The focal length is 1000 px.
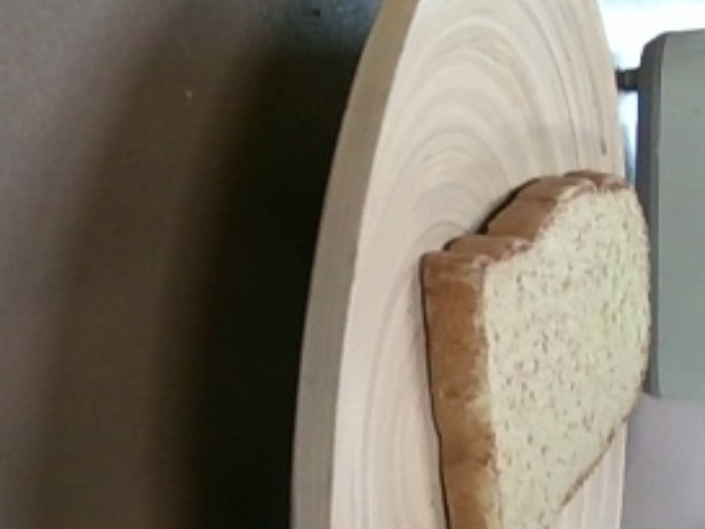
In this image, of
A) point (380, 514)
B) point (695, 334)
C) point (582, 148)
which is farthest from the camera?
point (695, 334)

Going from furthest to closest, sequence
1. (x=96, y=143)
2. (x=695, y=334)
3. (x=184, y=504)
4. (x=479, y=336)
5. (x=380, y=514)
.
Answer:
(x=695, y=334) → (x=479, y=336) → (x=380, y=514) → (x=184, y=504) → (x=96, y=143)

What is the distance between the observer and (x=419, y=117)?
0.863 feet

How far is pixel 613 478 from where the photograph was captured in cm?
42.1

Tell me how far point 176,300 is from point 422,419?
11.4 centimetres

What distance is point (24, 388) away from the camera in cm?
16.2

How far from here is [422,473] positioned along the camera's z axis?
294 mm

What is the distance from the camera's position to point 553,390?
339mm

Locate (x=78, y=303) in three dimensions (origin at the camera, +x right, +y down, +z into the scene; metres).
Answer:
(-0.048, 0.007, 0.175)

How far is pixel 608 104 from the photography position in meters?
0.385

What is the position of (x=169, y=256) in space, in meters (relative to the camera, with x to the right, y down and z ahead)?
(-0.036, -0.001, 0.201)

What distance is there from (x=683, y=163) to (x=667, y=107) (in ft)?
0.122

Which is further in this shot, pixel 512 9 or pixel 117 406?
pixel 512 9

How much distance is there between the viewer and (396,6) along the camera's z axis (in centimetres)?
19.9

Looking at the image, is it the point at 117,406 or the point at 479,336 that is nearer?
the point at 117,406

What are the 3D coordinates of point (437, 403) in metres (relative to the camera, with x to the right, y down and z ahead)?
(0.026, 0.042, 0.298)

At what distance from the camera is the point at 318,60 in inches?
10.36

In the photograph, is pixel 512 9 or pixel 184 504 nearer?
pixel 184 504

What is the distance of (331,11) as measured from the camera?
27.2 cm

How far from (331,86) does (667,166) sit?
17.42 inches

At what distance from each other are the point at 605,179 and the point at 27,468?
257 millimetres

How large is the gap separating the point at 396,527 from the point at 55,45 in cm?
16.2

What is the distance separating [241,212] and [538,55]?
14.7 centimetres
